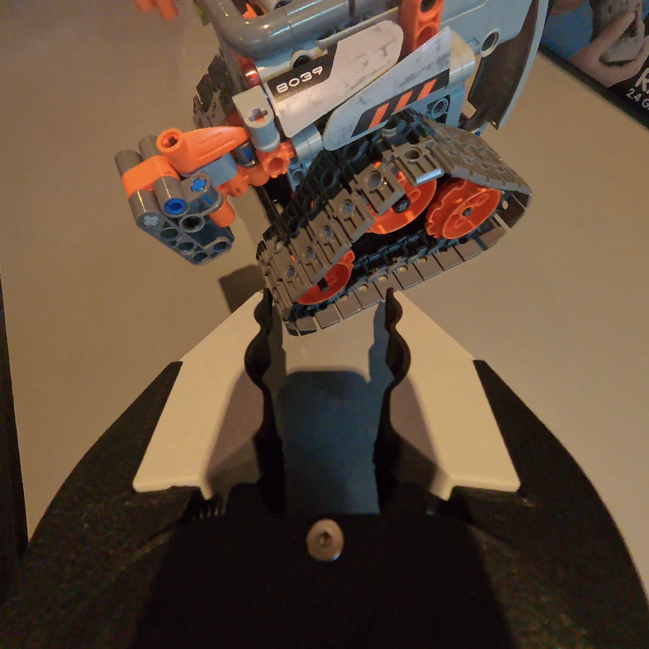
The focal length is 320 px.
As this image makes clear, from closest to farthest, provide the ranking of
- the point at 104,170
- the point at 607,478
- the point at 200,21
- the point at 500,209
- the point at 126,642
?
the point at 126,642, the point at 607,478, the point at 500,209, the point at 104,170, the point at 200,21

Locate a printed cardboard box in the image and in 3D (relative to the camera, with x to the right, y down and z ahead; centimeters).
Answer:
[625,27], at (16.8, -16.5, 17.1)

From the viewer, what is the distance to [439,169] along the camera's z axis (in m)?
0.098

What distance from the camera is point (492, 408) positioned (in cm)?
7.7

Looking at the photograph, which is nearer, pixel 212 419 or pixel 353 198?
pixel 212 419

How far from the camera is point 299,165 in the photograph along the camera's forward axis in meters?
0.122

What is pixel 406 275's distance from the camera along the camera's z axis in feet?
0.560

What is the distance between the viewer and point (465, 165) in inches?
4.09

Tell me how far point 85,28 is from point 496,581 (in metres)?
0.494

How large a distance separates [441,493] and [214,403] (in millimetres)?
55

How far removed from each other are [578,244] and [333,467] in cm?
17.1

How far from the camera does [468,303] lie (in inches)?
6.44

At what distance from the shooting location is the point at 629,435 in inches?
5.26

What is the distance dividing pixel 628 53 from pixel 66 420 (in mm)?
374

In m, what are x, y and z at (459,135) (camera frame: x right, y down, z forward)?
(0.056, -0.078, 0.129)

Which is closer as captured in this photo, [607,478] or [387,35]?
[387,35]

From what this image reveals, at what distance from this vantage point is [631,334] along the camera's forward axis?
147 mm

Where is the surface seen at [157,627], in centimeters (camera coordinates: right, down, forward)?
(-2.2, 3.9, 4.2)
